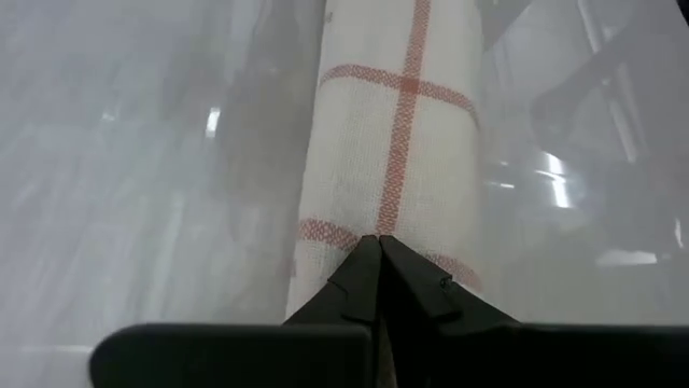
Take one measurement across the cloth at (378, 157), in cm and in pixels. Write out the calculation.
Real size ~ 6.5 cm
Edges: (306, 157), (474, 158)
Apparent size = sqrt((474 - 306)**2 + (158 - 157)**2) = 168 px
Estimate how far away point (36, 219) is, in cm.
12.1
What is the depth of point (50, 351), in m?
0.109
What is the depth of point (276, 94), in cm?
16.9
